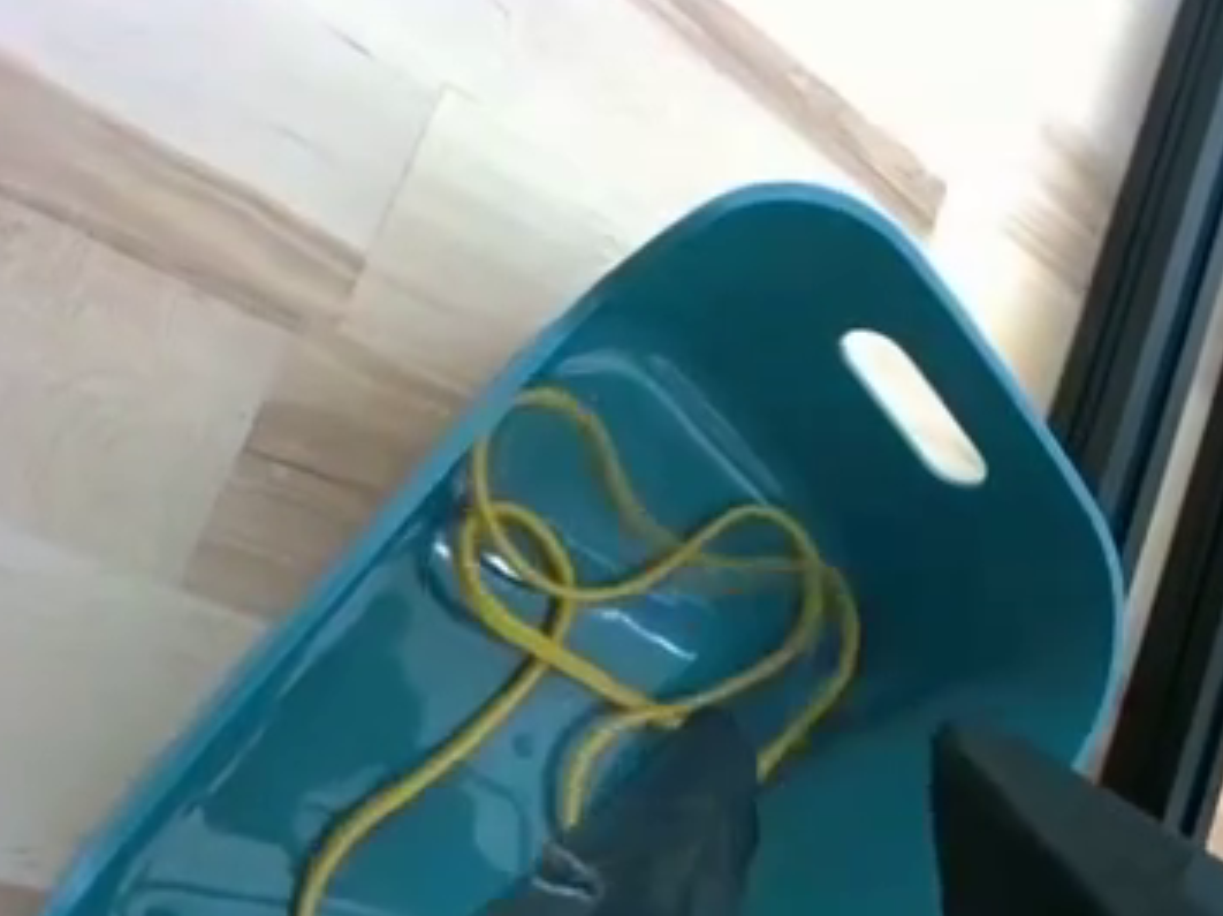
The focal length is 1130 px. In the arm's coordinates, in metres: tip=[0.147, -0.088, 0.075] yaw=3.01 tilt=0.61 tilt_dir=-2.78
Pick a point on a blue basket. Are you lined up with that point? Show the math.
Blue basket: pixel (692, 350)
Going straight down, the gripper lands at: (524, 649)
Gap right in the image ≈ 0.027 m
Gap up in the image ≈ 0.049 m
Image right, in the arm's axes = (cos(yaw), sin(yaw)) = (cos(3.01), sin(3.01)) = (-0.991, 0.131)
Image up, in the arm's axes = (-sin(yaw), cos(yaw)) = (-0.131, -0.991)
Move = gap right * image right + gap up * image up = 0.027 * (-0.991, 0.131) + 0.049 * (-0.131, -0.991) = (-0.033, -0.045) m
New position = tip + move = (0.147, -0.088) + (-0.033, -0.045) = (0.114, -0.133) m
Distance to move = sqrt((-0.033)^2 + (-0.045)^2) = 0.056 m
Lined up (within 0.02 m)? 0.056 >= 0.02, so no
